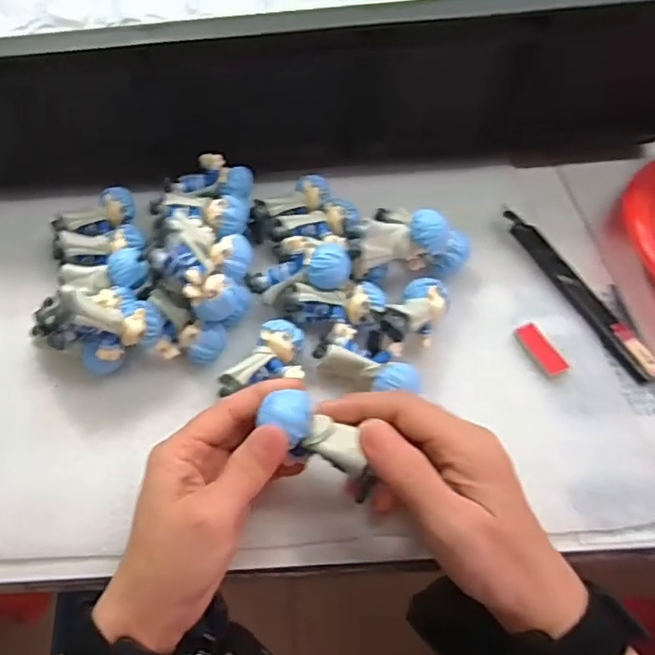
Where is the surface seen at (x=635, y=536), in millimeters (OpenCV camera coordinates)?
(148, 105, 339)

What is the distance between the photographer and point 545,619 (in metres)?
0.27

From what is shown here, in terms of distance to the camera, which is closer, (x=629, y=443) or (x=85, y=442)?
(x=85, y=442)

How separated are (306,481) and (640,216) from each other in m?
0.27

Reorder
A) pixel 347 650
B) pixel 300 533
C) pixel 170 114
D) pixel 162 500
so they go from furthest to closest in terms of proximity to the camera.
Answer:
pixel 347 650
pixel 170 114
pixel 300 533
pixel 162 500

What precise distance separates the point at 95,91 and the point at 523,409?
0.34 meters

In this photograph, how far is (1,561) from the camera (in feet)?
0.97

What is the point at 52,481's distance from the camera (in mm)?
316

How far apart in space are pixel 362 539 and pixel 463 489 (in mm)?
73

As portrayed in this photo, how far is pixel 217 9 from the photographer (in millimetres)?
468

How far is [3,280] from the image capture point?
0.38m

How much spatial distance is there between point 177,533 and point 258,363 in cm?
11.3

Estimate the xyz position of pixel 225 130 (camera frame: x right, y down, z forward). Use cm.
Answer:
(-7.9, -14.4, 42.6)

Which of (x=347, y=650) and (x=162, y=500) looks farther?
(x=347, y=650)

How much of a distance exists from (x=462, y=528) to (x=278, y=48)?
0.32 m

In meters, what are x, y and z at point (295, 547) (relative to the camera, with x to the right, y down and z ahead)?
(-0.020, 0.116, 0.316)

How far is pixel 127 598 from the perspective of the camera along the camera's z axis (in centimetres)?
24.8

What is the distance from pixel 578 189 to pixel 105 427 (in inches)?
14.68

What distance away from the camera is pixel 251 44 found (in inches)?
15.55

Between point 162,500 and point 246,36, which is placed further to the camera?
point 246,36

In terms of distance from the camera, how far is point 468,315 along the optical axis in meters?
0.40

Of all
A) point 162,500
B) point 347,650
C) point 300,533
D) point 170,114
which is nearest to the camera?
point 162,500

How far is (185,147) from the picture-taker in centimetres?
42.4
